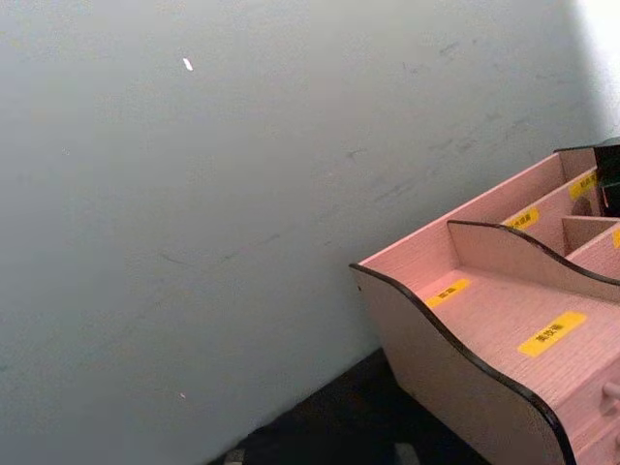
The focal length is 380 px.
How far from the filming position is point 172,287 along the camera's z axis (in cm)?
36.3

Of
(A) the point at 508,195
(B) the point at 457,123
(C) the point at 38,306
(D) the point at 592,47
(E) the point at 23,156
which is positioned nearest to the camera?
(E) the point at 23,156

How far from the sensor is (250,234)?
37.8 centimetres

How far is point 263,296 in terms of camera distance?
397 mm

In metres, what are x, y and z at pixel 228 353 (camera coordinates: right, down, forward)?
(-0.087, 0.131, 0.396)

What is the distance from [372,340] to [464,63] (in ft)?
1.091

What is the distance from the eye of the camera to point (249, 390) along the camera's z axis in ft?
1.356

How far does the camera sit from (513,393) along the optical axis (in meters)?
0.224

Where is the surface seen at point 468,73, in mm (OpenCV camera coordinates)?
(175, -172, 424)

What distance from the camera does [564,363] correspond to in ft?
0.844

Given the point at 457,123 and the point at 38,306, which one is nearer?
the point at 38,306

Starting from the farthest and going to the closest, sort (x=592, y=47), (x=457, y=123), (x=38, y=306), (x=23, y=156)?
(x=592, y=47), (x=457, y=123), (x=38, y=306), (x=23, y=156)

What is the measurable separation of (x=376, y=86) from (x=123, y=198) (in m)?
0.266

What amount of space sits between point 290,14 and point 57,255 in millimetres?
296

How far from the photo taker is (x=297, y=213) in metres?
0.390

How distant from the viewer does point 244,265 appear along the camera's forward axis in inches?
15.07

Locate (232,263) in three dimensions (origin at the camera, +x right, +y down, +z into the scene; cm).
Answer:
(-7.8, 3.7, 37.9)

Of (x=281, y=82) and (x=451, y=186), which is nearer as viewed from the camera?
(x=281, y=82)

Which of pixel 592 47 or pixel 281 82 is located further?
pixel 592 47

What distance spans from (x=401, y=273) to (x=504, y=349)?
0.373 ft

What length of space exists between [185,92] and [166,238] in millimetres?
132

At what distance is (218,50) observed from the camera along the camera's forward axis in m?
0.334

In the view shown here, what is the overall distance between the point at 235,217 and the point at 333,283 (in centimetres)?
13.1
